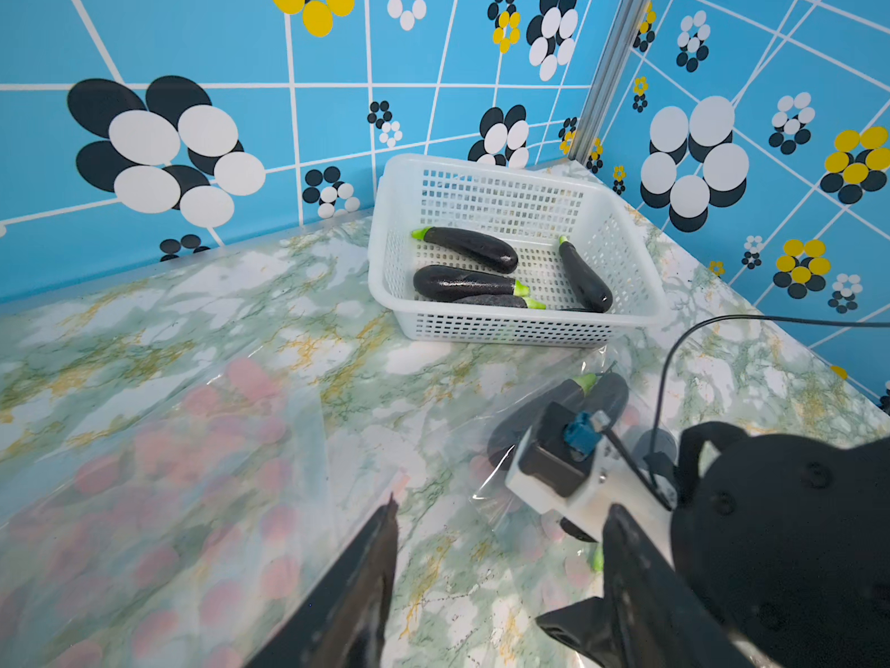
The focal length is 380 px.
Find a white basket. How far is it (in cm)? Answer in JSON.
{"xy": [528, 208], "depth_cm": 59.7}
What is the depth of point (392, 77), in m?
0.521
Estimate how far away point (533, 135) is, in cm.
78.6
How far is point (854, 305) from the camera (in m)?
0.629
